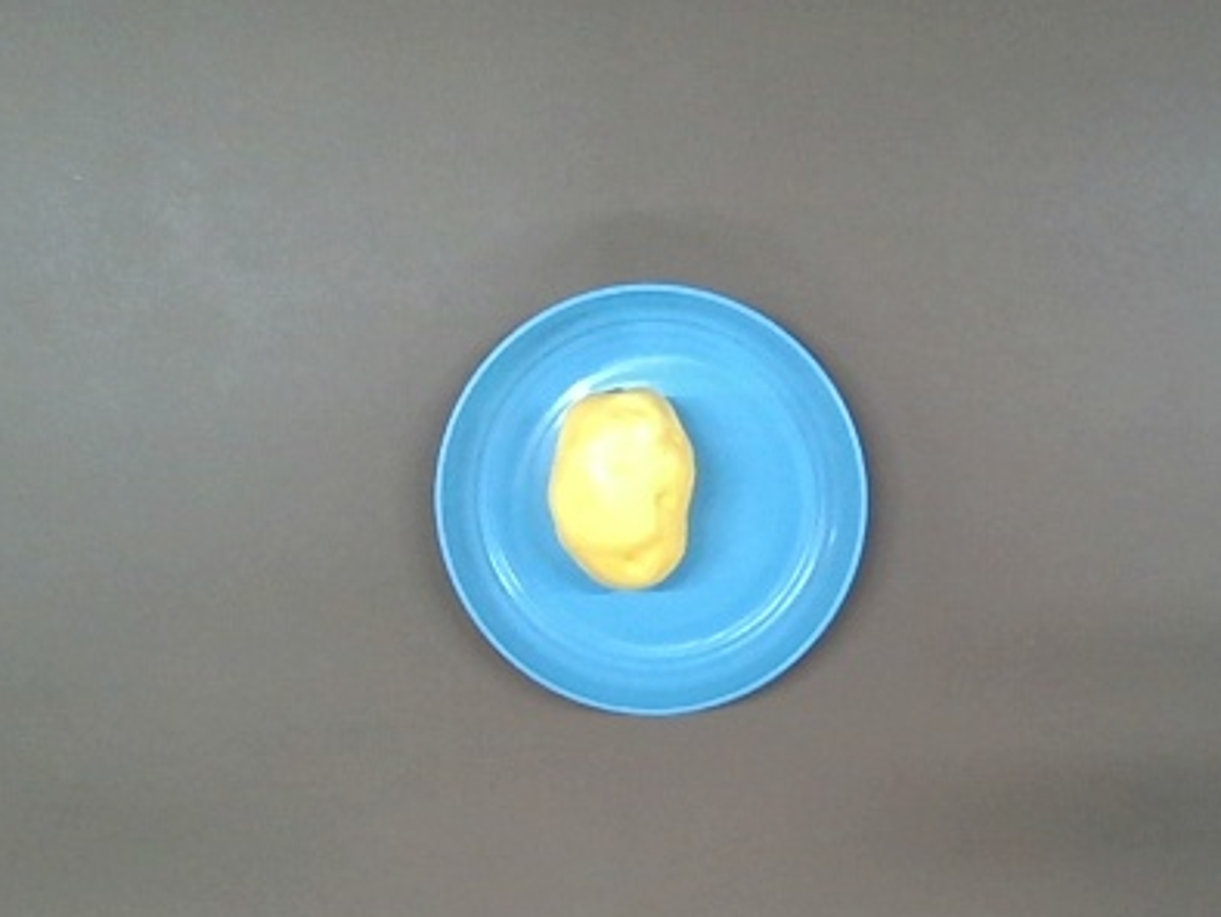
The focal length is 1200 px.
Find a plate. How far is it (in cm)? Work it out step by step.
Pixel: (757, 590)
Opposite edges: (435, 500), (866, 500)
Span in the image = 866 - 435 = 431 px
Physical span ≈ 20.1 cm
Depth = focal length × physical span / span in the image = 1200 × 20.1 / 431 = 56.0 cm
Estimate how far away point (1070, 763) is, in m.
0.60
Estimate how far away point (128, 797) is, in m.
0.60
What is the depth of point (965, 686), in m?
0.59
